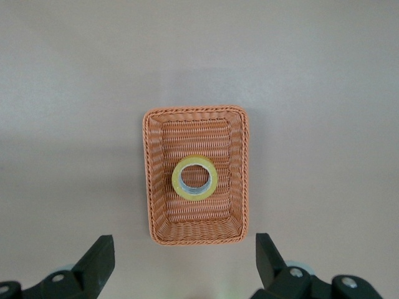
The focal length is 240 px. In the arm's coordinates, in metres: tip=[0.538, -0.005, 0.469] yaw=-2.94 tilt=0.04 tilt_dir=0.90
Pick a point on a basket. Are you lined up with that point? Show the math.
Basket: at (151, 180)
Going straight down, the gripper lands at: (200, 148)
Error right in the picture ~ -0.118 m
Error up in the picture ~ -0.071 m
Picture right, in the arm's axes = (cos(yaw), sin(yaw)) = (cos(-2.94), sin(-2.94)) = (-0.980, -0.200)
Picture up, in the arm's axes = (-sin(yaw), cos(yaw)) = (0.200, -0.980)
Move = error right * picture right + error up * picture up = -0.118 * (-0.980, -0.200) + (-0.071) * (0.200, -0.980) = (0.101, 0.093) m
Target = tip + move = (0.538, -0.005) + (0.101, 0.093) = (0.639, 0.088) m
Length of the move = sqrt(0.101**2 + 0.093**2) = 0.137 m
Lined up (within 0.02 m)? 0.137 >= 0.02, so no
